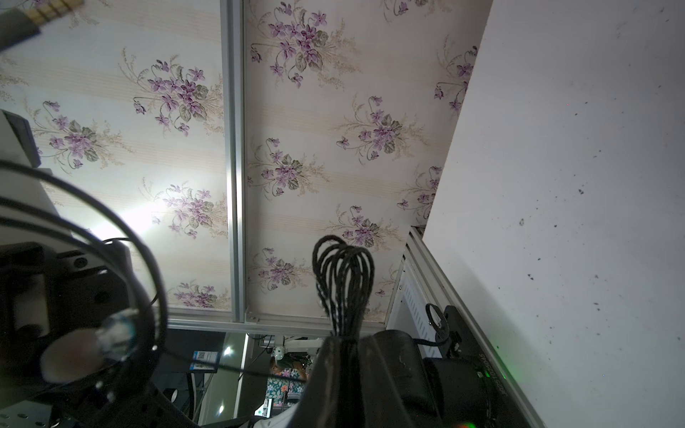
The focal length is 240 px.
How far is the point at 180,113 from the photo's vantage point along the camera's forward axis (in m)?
0.445

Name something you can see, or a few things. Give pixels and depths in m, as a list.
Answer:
- bunched coil (342, 274): 0.100 m

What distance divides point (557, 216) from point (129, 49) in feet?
2.108

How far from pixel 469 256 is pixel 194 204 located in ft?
1.742

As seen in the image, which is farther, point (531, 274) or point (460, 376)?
point (460, 376)

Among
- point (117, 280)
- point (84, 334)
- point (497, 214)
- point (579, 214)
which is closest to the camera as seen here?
point (84, 334)

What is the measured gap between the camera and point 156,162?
47.7 centimetres

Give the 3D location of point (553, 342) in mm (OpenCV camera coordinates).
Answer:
(182, 106, 209)

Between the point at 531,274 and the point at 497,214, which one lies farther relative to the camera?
the point at 497,214

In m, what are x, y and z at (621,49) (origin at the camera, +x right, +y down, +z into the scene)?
(0.211, -0.116, 0.183)

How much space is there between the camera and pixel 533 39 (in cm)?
26.6

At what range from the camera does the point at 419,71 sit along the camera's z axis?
43.8 cm

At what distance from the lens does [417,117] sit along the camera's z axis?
1.529ft

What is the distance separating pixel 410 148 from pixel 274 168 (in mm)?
280

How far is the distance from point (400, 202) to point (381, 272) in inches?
6.90

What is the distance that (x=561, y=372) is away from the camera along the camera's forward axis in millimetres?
200

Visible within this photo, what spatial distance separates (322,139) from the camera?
475 millimetres

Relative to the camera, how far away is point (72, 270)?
13.3cm
